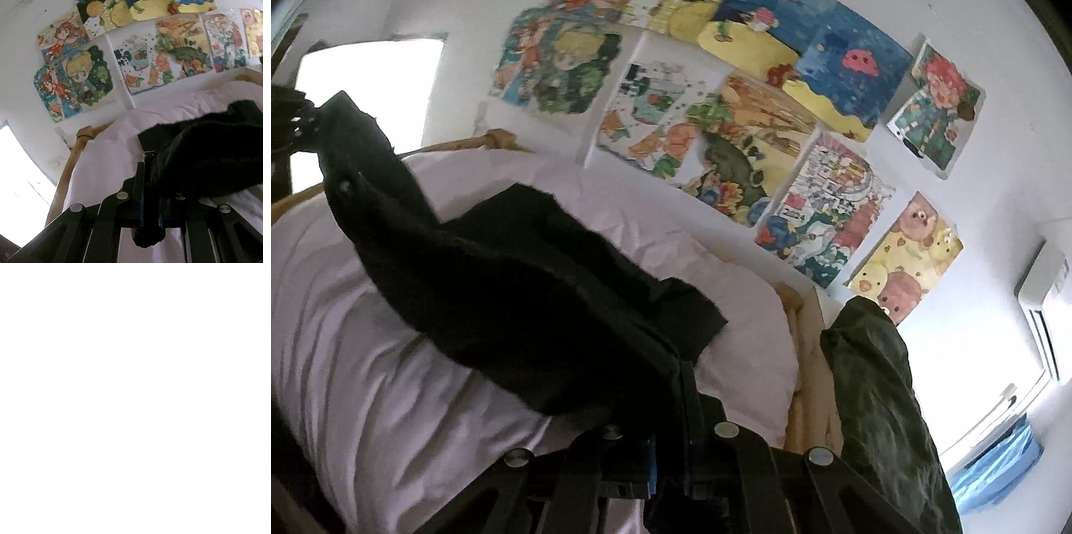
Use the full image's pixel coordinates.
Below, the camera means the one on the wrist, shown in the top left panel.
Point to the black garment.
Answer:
(231,155)

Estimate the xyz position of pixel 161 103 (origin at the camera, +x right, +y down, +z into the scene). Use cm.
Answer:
(16.1, -15.2, 78.0)

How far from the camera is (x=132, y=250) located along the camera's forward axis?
241 mm

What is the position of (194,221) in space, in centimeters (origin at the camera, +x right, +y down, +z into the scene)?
(2.7, 4.2, 5.4)

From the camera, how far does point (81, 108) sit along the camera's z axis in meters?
0.877

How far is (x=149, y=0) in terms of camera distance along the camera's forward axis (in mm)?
543

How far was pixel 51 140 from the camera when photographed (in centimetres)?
101.0

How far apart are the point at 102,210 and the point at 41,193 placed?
1600 mm

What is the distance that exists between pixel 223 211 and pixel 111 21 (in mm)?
827

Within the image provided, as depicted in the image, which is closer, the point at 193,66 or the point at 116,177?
the point at 116,177

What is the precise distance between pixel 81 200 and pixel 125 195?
0.389 metres

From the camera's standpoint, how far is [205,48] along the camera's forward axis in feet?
2.214

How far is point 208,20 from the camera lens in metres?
0.583

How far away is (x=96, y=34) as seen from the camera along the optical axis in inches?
25.07

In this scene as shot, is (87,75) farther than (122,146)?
Yes

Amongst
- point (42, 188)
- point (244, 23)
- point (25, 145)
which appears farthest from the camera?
point (42, 188)

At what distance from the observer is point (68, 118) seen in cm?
91.5

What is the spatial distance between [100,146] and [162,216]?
1.839 ft
